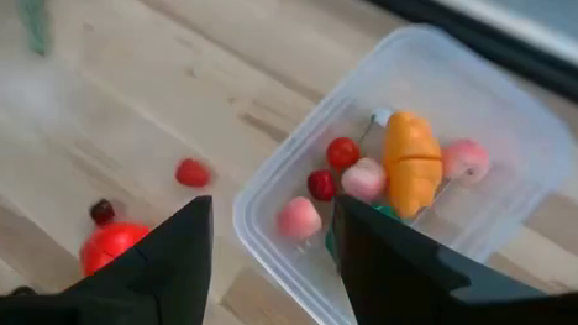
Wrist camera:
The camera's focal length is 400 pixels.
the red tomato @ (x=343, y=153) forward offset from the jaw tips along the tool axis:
18.0 cm.
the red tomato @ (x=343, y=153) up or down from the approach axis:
Down.
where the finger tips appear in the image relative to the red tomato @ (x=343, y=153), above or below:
Below.
